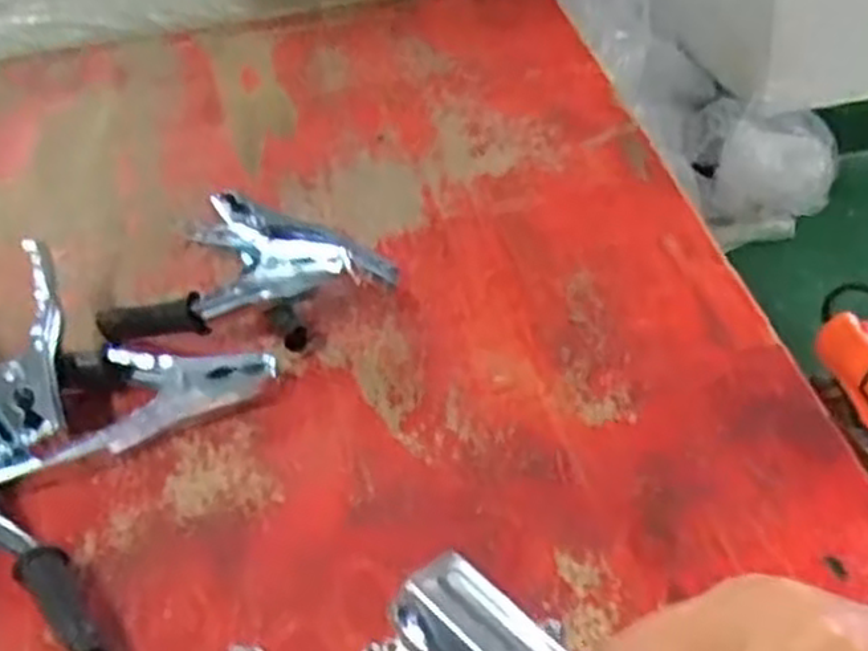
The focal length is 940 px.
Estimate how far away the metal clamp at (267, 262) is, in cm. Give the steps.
Endpoints: (98, 328), (397, 270)
Real size ≈ 17.3 cm
Size in pixels = √((397 - 98)² + (328 - 270)²) = 305 px
Depth = focal length · real size / size in pixels = 940 · 17.3 / 305 = 53.3 cm
